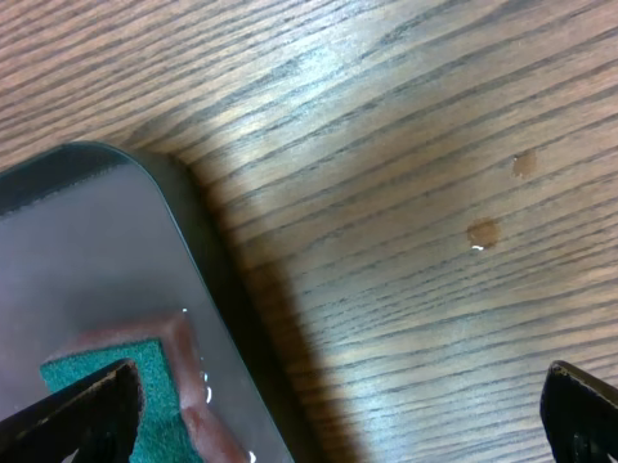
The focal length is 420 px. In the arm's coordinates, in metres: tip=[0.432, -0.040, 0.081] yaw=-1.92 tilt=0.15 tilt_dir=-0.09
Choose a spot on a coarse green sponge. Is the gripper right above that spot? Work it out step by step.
Coarse green sponge: pixel (161, 444)
Spot straight below the gripper: (348, 257)
Error right in the image ≈ -0.076 m
Error up in the image ≈ -0.075 m
Image right, in the arm's axes = (cos(yaw), sin(yaw)) = (cos(-1.92), sin(-1.92)) = (-0.342, -0.940)
Image up, in the arm's axes = (-sin(yaw), cos(yaw)) = (0.940, -0.342)
Move = error right × image right + error up × image up = -0.076 × (-0.342, -0.940) + (-0.075) × (0.940, -0.342) = (-0.045, 0.097) m
New position = tip + move = (0.432, -0.040) + (-0.045, 0.097) = (0.387, 0.057) m
Length of the move = √((-0.045)² + 0.097²) = 0.107 m
Lined up (within 0.02 m)? 0.107 ≥ 0.02, so no
